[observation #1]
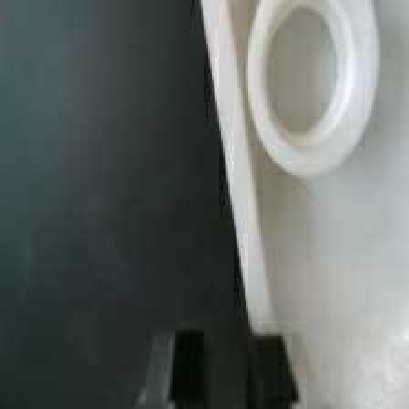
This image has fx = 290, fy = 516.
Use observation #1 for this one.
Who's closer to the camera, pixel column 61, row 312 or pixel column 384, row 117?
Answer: pixel column 384, row 117
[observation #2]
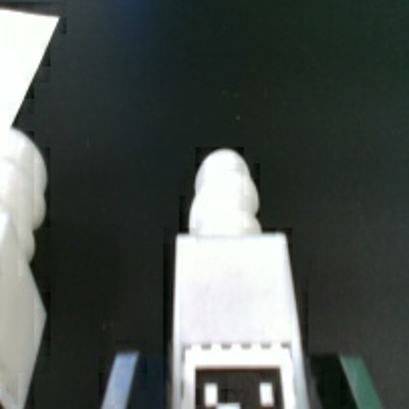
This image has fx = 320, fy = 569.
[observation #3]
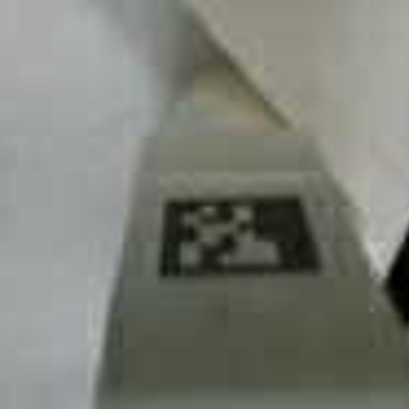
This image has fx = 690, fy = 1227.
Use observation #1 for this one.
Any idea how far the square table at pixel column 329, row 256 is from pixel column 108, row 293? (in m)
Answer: about 0.092 metres
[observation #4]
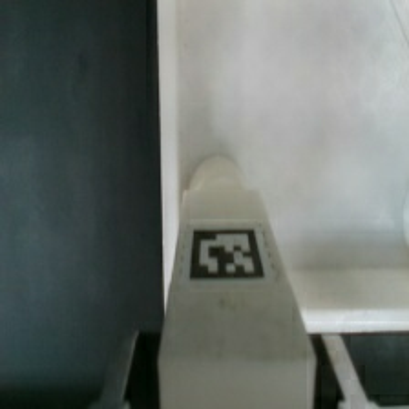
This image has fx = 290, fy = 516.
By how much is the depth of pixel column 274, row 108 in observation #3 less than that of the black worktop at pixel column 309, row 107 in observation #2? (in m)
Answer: 0.024 metres
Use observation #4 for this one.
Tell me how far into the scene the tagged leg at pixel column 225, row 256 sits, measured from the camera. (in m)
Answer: about 0.081 metres
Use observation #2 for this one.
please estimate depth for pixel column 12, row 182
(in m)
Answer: about 0.097 metres
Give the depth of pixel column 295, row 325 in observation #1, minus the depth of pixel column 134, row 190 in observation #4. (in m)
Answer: -0.033 metres
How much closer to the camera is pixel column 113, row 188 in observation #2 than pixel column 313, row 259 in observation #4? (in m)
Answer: 0.028 metres
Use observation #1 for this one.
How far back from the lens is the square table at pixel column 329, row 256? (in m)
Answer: about 0.111 metres
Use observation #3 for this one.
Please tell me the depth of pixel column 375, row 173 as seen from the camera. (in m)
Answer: about 0.130 metres
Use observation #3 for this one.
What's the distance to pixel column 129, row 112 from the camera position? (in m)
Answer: about 0.154 metres
